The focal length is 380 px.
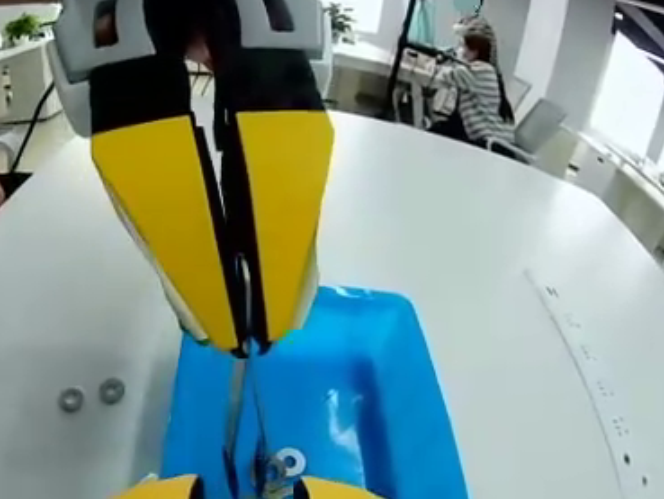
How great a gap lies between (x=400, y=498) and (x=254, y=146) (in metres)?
0.176

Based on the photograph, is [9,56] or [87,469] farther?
[9,56]

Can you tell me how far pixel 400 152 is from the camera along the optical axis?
0.600m

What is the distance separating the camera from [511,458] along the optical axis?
202 mm

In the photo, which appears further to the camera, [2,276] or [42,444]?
[2,276]

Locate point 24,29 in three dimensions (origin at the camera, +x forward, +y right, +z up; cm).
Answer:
(218.3, -255.9, 220.4)

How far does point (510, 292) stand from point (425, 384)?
0.727 feet

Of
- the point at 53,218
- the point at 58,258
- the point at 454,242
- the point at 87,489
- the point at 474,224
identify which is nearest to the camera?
the point at 87,489

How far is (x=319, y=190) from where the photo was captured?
0.075 metres

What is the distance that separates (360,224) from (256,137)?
30.8 cm

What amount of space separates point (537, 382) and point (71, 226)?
16.48 inches

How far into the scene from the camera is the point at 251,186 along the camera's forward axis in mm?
71

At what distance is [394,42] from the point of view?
3673 millimetres

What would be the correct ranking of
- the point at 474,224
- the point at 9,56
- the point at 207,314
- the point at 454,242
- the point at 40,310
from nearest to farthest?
the point at 207,314, the point at 40,310, the point at 454,242, the point at 474,224, the point at 9,56

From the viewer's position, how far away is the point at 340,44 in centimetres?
264.5

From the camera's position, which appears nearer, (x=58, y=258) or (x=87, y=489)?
(x=87, y=489)

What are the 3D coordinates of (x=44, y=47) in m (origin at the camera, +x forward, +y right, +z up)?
(2.108, -2.147, 1.785)

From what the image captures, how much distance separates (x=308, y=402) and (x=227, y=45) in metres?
0.182

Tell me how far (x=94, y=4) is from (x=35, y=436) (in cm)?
20.1

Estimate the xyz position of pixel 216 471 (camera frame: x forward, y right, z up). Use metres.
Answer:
(0.155, -0.052, -0.106)

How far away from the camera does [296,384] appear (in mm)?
210

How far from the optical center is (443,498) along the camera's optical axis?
13.5 cm

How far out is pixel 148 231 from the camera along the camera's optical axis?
62 millimetres
